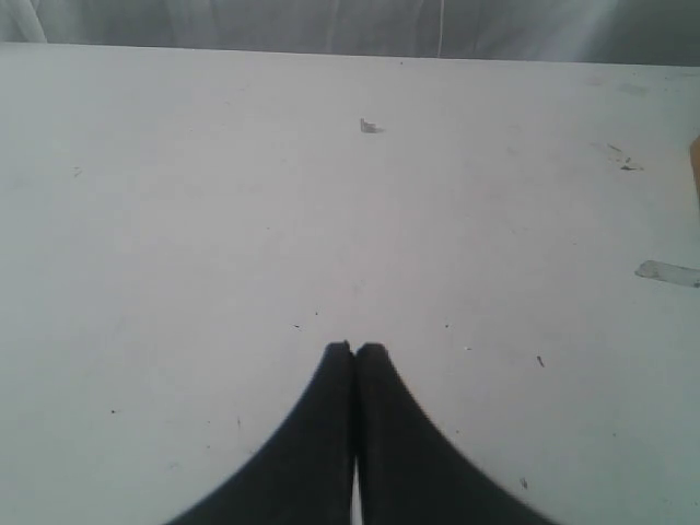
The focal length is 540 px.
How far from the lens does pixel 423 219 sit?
1.356 ft

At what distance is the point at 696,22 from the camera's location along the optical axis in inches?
25.53

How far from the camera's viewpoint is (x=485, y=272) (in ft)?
1.20

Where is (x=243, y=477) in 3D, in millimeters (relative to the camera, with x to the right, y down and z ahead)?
(-13, 31, 70)

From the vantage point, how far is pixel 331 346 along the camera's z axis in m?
0.30

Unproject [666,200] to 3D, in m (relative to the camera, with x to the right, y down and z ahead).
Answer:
(0.261, -0.031, 0.446)

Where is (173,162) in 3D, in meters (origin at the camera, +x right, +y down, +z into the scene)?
(-0.151, -0.066, 0.469)

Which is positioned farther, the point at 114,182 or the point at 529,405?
the point at 114,182

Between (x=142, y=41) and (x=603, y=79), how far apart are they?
58.3cm

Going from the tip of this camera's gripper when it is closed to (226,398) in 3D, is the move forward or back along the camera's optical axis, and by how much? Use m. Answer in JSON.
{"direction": "forward", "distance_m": 0.161}

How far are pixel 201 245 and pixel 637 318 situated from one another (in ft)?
0.95

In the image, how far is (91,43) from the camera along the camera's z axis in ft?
2.36

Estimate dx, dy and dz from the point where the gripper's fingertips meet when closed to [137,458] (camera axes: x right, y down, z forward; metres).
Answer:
(-0.100, 0.071, 0.135)

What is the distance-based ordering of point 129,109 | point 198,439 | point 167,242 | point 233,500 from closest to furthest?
1. point 233,500
2. point 198,439
3. point 167,242
4. point 129,109

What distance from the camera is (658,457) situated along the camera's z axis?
0.26 meters

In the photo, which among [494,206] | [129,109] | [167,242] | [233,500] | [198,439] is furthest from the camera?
[129,109]

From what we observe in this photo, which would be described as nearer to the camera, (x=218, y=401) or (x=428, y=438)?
(x=428, y=438)

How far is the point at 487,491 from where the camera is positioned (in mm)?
66

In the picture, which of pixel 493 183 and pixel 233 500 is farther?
pixel 493 183

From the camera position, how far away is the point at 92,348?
305 millimetres

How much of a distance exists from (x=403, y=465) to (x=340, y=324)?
25.4cm

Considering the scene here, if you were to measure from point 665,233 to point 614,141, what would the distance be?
0.486 feet

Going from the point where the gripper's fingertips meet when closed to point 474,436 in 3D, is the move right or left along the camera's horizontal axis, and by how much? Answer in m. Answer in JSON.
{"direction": "right", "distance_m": 0.061}

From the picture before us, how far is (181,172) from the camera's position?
456 millimetres

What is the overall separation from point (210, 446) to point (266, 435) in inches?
1.04

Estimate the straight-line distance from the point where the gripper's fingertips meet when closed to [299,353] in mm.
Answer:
191

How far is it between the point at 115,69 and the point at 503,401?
1.867ft
